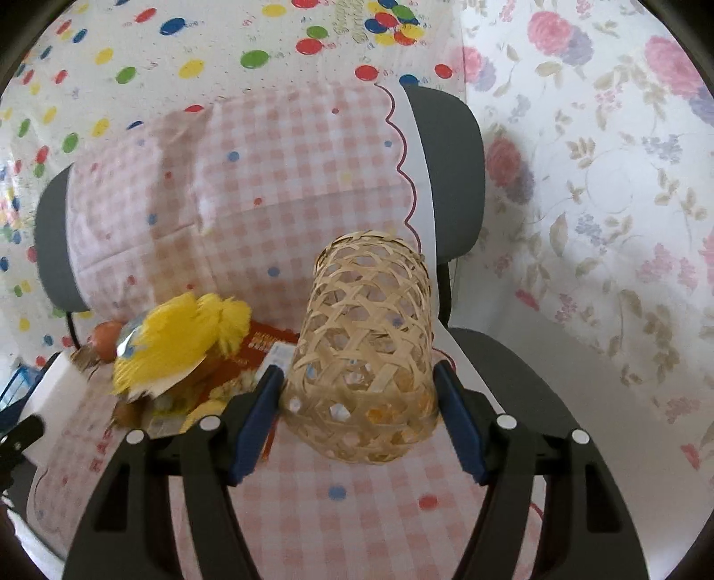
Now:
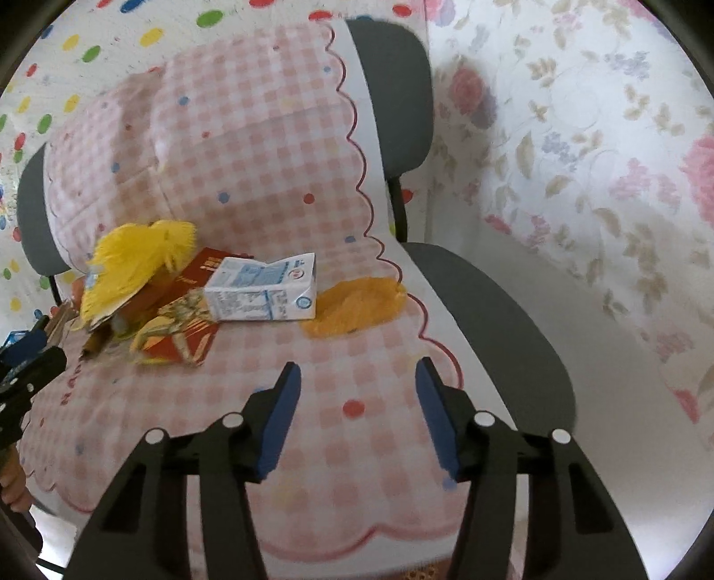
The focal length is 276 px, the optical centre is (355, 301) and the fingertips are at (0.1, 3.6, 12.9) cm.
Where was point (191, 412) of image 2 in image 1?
[262, 507]
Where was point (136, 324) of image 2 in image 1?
[182, 401]
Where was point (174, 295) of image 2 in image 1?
[225, 374]
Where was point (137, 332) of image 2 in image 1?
[185, 414]
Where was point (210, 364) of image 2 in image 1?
[277, 459]
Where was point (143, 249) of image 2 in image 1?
[194, 330]
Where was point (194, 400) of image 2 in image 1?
[264, 496]
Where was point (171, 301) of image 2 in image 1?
[223, 383]
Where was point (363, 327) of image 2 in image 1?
[428, 427]
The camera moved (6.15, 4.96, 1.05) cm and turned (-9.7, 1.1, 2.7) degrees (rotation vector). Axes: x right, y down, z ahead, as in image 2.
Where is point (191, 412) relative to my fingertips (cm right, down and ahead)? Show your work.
Match in image 1: (262, 507)
Lens distortion: too large to triangulate
Depth ≈ 17.7 cm
Right of the camera ≈ -13.0 cm
Down from the camera ≈ 8.8 cm
Offset = (right, down, depth) - fingertips = (-13.0, 8.8, 17.7) - (0.1, 3.6, 12.9) = (-13.1, 5.2, 4.8) cm
Between the fingers? no
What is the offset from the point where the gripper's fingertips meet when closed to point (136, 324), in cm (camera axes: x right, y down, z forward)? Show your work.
Match in image 1: (182, 401)
Lens distortion: too large to triangulate
Depth ≈ 23.6 cm
Right of the camera ≈ -24.6 cm
Down from the camera ≈ 2.6 cm
Offset = (right, down, depth) - fingertips = (-24.6, 2.6, 23.6) - (0.1, 3.6, 12.9) = (-24.7, -1.0, 10.7) cm
Between the fingers? no
